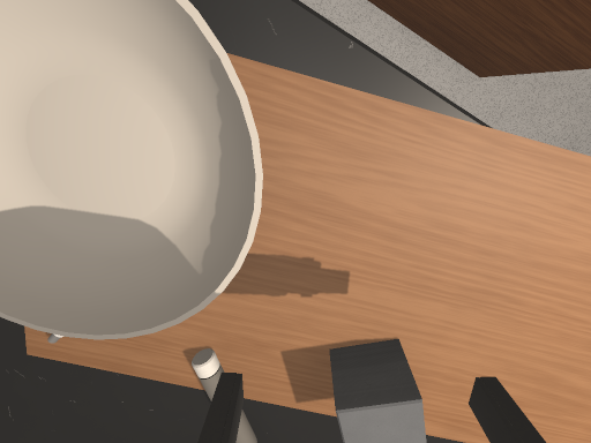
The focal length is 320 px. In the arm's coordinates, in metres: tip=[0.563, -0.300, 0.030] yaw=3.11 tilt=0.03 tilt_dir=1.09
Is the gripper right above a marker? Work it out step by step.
Marker: pixel (209, 378)
Going straight down, the gripper lands at: (338, 284)
Gap right in the image ≈ -0.081 m
Gap up in the image ≈ -0.064 m
Image right, in the arm's axes = (cos(yaw), sin(yaw)) = (cos(3.11), sin(3.11)) = (-1.000, 0.032)
Image up, in the arm's axes = (-sin(yaw), cos(yaw)) = (-0.032, -1.000)
Move = gap right · image right + gap up · image up = -0.081 · (-1.000, 0.032) + (-0.064) · (-0.032, -1.000) = (0.083, 0.061) m
Target = tip + move = (0.563, -0.300) + (0.083, 0.061) = (0.646, -0.239) m
Distance to move = √(0.083² + 0.061²) = 0.103 m
Lined up (within 0.02 m)? 0.103 ≥ 0.02, so no
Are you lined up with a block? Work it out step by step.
Block: pixel (376, 395)
Going straight down, the gripper lands at: (338, 284)
Gap right in the image ≈ 0.019 m
Gap up in the image ≈ -0.044 m
Image right, in the arm's axes = (cos(yaw), sin(yaw)) = (cos(3.11), sin(3.11)) = (-1.000, 0.032)
Image up, in the arm's axes = (-sin(yaw), cos(yaw)) = (-0.032, -1.000)
Move = gap right · image right + gap up · image up = 0.019 · (-1.000, 0.032) + (-0.044) · (-0.032, -1.000) = (-0.018, 0.045) m
Target = tip + move = (0.563, -0.300) + (-0.018, 0.045) = (0.545, -0.255) m
Distance to move = √((-0.018)² + 0.045²) = 0.048 m
Lined up (within 0.02 m)? 0.048 ≥ 0.02, so no
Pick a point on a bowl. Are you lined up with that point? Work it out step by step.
Bowl: pixel (120, 166)
Going straight down, the gripper lands at: (338, 284)
Gap right in the image ≈ -0.117 m
Gap up in the image ≈ 0.071 m
Image right, in the arm's axes = (cos(yaw), sin(yaw)) = (cos(3.11), sin(3.11)) = (-1.000, 0.032)
Image up, in the arm's axes = (-sin(yaw), cos(yaw)) = (-0.032, -1.000)
Move = gap right · image right + gap up · image up = -0.117 · (-1.000, 0.032) + 0.071 · (-0.032, -1.000) = (0.115, -0.075) m
Target = tip + move = (0.563, -0.300) + (0.115, -0.075) = (0.678, -0.375) m
Distance to move = √(0.115² + (-0.075)²) = 0.137 m
Lined up (within 0.02 m)? 0.137 ≥ 0.02, so no
